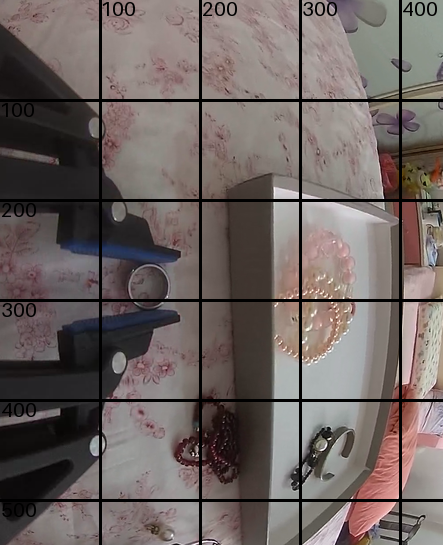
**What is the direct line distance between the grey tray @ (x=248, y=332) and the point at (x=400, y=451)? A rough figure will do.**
About 122 cm

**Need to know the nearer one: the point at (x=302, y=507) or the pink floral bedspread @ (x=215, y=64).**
The pink floral bedspread @ (x=215, y=64)

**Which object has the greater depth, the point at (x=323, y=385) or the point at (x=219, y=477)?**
The point at (x=323, y=385)

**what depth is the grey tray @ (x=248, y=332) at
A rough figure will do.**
About 14 cm

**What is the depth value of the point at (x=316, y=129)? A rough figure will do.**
About 21 cm

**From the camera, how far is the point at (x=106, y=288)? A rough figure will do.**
About 12 cm

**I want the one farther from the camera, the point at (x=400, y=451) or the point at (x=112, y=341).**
The point at (x=400, y=451)

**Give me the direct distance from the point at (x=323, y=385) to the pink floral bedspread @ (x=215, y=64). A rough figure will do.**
About 27 cm

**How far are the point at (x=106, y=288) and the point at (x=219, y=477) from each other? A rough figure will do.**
About 14 cm

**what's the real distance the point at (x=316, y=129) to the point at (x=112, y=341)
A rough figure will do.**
About 23 cm

